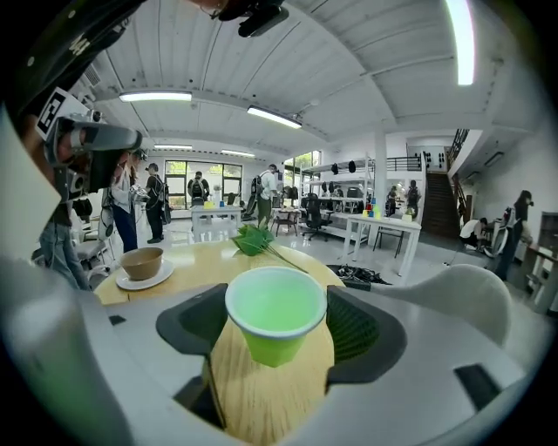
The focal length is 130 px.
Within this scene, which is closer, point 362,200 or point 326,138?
point 362,200

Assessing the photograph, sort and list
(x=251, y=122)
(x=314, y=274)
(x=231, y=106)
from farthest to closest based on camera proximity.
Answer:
1. (x=251, y=122)
2. (x=231, y=106)
3. (x=314, y=274)

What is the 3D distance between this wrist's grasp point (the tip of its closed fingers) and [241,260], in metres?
0.303

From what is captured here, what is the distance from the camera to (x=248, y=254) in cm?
41.6

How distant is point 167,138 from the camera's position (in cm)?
269.1

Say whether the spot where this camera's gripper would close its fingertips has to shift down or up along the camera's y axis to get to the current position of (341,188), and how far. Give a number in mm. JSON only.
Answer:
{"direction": "up", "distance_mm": 854}

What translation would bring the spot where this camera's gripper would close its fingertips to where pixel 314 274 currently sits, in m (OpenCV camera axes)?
(0.102, 0.088, 0.213)

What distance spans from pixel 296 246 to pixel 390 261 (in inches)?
67.76

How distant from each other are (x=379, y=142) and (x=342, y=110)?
1.080 metres

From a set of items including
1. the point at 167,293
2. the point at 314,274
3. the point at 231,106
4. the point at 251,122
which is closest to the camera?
the point at 167,293

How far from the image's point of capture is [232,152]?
4.098 metres

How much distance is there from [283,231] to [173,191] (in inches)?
185.46

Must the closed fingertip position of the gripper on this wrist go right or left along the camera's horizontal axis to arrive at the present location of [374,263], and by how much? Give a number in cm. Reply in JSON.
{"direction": "right", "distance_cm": 157.4}

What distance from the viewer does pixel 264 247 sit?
0.443m

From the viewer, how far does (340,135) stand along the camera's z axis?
9.856 feet

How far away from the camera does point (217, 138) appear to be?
342.6 centimetres

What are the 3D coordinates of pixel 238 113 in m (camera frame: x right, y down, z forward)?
(-0.885, -2.433, 2.430)

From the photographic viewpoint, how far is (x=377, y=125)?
212.8 cm

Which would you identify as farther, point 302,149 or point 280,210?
point 302,149

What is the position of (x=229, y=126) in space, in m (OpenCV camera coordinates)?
(-1.289, -2.542, 2.991)

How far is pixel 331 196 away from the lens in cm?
300.2

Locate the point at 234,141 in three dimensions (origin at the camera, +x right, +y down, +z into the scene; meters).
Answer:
(-1.361, -2.540, 3.732)

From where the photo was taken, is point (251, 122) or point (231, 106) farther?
point (251, 122)

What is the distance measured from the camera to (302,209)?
3.895m

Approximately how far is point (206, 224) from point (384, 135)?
12.615 ft

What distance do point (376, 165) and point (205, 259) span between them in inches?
133.32

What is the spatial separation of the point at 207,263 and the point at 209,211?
1.137 metres
